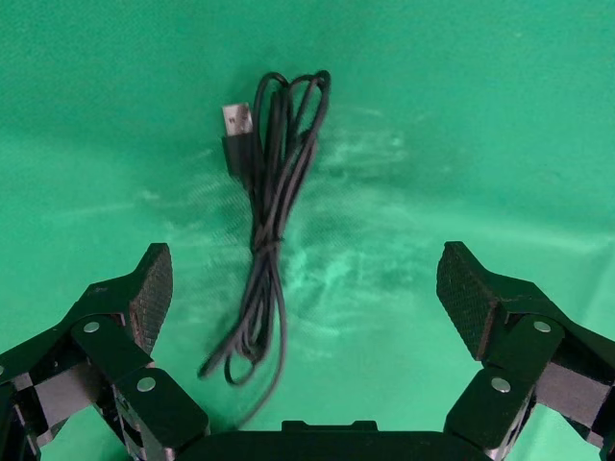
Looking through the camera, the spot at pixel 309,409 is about 0.231 m away.
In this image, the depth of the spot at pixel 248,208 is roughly 0.195 m.
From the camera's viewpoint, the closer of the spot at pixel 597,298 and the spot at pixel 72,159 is the spot at pixel 72,159.
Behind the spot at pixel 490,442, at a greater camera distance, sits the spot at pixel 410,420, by 0.181 m.
